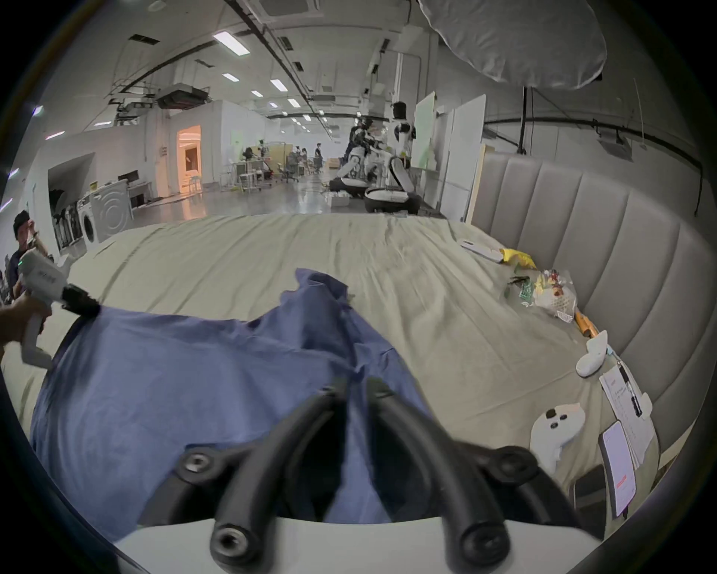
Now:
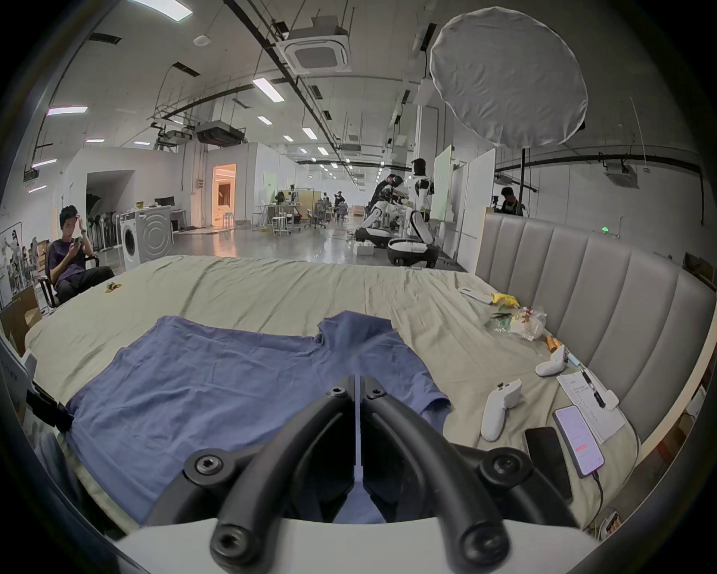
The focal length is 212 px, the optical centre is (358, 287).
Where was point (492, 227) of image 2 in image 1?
[494, 168]
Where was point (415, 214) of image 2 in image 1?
[394, 160]
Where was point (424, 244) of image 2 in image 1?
[404, 193]
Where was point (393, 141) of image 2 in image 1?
[370, 91]
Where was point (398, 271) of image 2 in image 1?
[377, 219]
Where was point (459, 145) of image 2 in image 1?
[442, 96]
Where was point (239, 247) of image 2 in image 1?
[209, 210]
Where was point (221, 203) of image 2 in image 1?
[188, 168]
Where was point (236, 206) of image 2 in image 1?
[203, 169]
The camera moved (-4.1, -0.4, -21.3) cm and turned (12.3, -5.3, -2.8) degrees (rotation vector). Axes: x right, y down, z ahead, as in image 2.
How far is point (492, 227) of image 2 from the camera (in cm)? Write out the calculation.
Same point in image 1: (494, 168)
Lens distortion: too large to triangulate
Estimated depth ~ 85.4 cm
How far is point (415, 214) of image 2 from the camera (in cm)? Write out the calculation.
Same point in image 1: (394, 160)
Lens distortion: too large to triangulate
Estimated depth ~ 264.5 cm
